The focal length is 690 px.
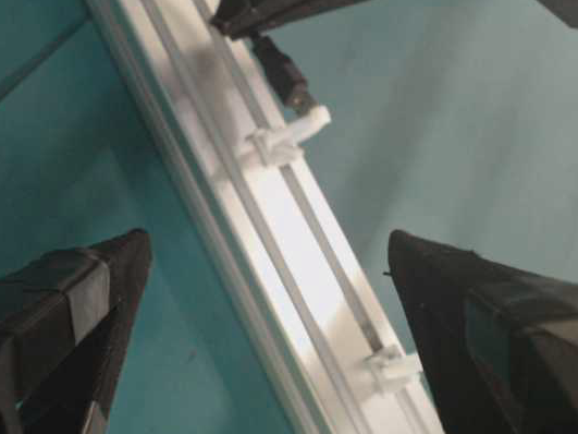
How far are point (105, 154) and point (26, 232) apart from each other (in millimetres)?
55

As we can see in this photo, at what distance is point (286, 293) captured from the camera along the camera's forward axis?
0.315 m

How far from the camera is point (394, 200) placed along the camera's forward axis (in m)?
0.413

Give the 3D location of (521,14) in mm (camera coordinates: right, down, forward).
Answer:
(194, -168, 575)

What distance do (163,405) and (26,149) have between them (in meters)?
0.126

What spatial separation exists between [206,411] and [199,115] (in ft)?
0.445

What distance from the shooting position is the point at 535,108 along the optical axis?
52.9cm

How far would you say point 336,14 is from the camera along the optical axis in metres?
0.451

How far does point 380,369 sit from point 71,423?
21.6cm

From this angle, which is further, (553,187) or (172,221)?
(553,187)

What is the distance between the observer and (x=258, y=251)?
316 mm

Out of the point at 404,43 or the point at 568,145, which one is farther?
the point at 568,145

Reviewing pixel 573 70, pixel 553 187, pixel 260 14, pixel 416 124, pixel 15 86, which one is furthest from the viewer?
pixel 573 70

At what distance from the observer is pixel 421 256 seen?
0.139 metres

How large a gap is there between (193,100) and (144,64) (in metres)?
0.029

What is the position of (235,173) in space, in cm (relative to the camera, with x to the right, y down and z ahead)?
(-2.5, -2.0, 32.7)

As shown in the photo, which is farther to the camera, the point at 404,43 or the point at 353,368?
the point at 404,43

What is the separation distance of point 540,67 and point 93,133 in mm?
384

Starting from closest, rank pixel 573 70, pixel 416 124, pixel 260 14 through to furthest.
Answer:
1. pixel 260 14
2. pixel 416 124
3. pixel 573 70

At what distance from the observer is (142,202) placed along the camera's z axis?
0.325 meters

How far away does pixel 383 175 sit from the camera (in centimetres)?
41.6

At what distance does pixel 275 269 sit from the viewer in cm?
32.0

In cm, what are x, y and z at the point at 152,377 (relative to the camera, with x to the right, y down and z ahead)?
(-5.8, 6.8, 29.5)
